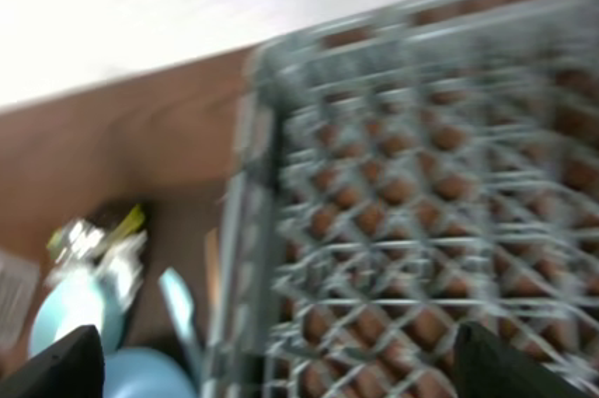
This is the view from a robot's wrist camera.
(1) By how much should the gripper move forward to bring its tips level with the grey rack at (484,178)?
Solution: Close to 12.5 in.
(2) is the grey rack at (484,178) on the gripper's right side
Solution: Yes
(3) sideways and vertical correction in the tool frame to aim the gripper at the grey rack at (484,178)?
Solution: Go 7.3 in right and 3.5 in down.
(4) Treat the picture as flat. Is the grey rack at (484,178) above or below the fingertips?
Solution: In the picture, the grey rack at (484,178) is above the fingertips.
